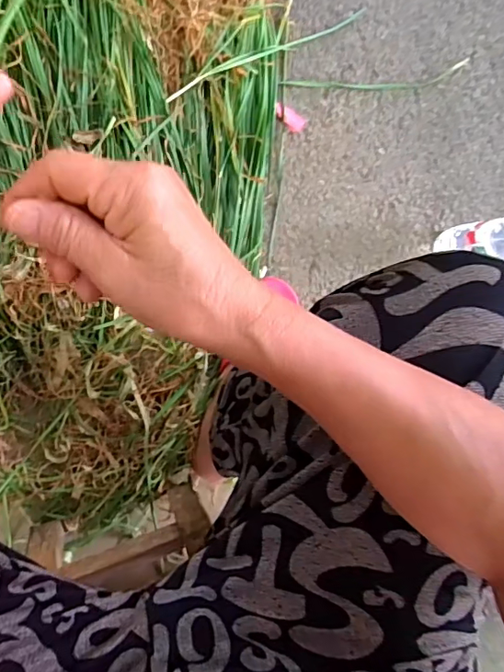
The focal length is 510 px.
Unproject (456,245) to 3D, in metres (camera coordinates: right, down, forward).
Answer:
(0.249, -0.115, 0.685)

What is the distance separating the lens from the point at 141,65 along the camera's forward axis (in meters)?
0.535

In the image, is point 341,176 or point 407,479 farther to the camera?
point 341,176

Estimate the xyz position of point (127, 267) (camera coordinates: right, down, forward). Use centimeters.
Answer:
(-5.4, -2.9, 21.1)

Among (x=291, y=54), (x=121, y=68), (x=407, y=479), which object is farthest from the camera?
(x=291, y=54)

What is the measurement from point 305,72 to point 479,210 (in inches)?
11.62

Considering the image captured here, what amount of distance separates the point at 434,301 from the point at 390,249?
1.355 ft

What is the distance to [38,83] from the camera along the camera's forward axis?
488mm

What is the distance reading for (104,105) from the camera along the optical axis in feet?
1.711

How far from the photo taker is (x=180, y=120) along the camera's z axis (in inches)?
23.08

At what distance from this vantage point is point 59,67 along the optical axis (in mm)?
499

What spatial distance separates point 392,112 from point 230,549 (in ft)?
1.945

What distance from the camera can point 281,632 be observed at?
0.325 metres

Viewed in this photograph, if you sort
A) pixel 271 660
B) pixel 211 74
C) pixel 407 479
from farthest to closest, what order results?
pixel 211 74 > pixel 271 660 > pixel 407 479

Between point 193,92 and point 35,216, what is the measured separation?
43.7 cm

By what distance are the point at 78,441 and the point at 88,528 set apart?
0.108 meters

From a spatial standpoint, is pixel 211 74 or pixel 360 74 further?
pixel 360 74

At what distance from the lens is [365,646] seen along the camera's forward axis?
1.053 ft

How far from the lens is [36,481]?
1.955ft

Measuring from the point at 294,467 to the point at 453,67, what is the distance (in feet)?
2.014

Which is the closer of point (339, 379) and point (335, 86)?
point (339, 379)

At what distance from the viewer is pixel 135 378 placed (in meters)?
0.610

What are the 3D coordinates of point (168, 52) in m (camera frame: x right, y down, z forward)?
(-0.095, -0.317, 0.557)
